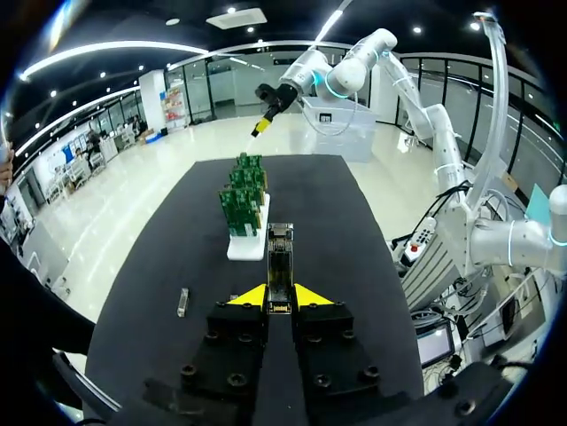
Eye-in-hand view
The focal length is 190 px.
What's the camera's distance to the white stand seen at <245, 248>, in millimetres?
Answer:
Close to 403 mm.
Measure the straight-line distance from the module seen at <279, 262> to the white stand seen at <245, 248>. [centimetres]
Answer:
I get 30.0 cm.
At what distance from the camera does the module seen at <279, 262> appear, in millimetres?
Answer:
It's about 118 mm away.
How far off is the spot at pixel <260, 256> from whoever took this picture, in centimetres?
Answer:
38.8 cm from the camera.
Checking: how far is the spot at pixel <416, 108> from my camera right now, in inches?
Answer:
The camera is 19.1 in from the spot at pixel <416, 108>.
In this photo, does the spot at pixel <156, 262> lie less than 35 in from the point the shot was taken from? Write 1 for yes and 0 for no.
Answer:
1
